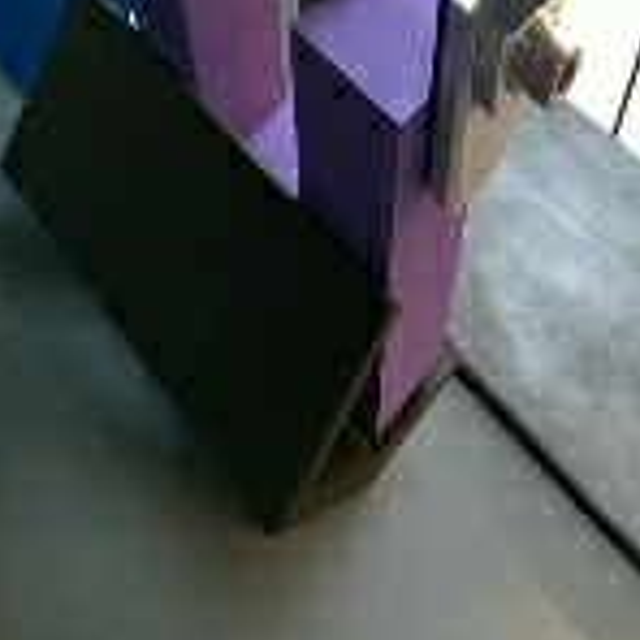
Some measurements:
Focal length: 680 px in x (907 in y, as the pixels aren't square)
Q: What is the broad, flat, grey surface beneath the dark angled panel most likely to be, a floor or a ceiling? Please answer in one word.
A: Floor
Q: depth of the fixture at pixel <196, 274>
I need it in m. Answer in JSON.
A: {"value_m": 0.168}
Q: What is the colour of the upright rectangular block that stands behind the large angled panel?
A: The upright rectangular block is purple.
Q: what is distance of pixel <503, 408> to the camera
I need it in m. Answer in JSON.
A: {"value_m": 0.363}
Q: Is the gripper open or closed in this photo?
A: It cannot be determined from this photo whether the gripper is open or closed.
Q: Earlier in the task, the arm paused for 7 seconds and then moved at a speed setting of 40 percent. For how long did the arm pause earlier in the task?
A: The arm paused for 7 seconds.
